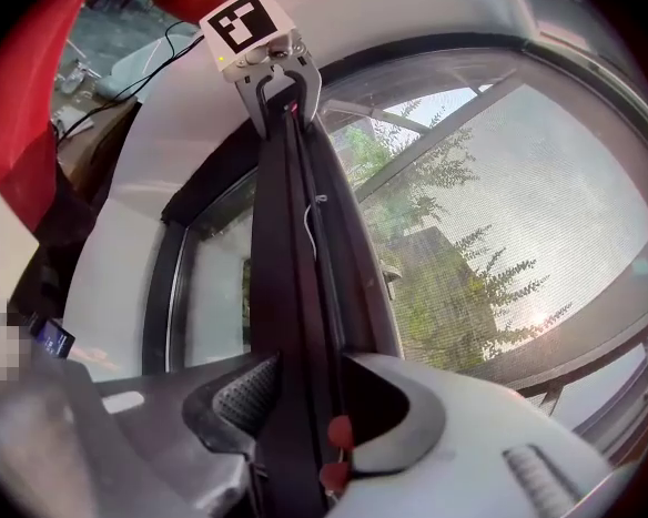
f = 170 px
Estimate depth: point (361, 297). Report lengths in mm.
~109mm
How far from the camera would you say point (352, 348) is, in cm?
~10.0cm
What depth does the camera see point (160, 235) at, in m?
~0.525m
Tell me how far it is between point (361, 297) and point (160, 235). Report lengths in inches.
~32.6in
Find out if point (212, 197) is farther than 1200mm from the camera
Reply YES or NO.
NO
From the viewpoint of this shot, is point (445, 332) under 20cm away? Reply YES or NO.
NO
